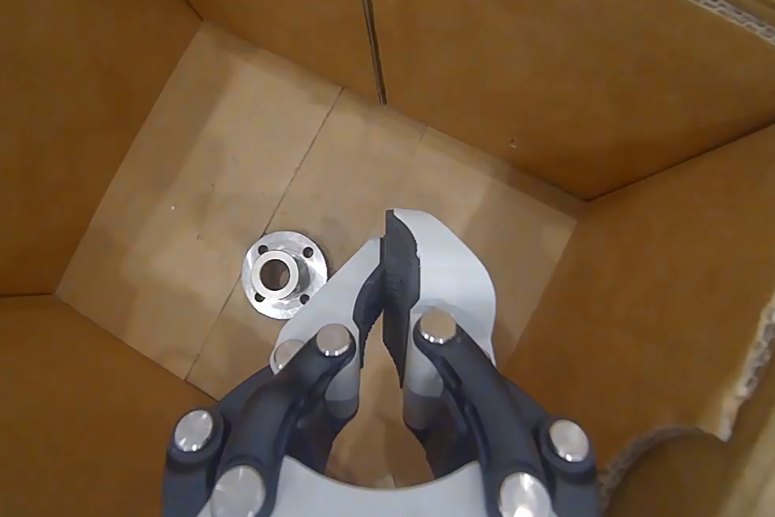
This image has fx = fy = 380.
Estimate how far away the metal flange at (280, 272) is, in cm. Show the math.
Real span ≈ 5.5 cm
Endpoints: (249, 303), (313, 240)
Apparent span = √((313 − 249)² + (303 − 240)²) = 90 px
Distance from the camera = focal length × real span ÷ apparent span = 380 × 5.5 ÷ 90 = 23.2 cm
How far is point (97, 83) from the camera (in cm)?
21.9
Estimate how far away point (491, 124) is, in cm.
19.8
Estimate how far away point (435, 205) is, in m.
0.24
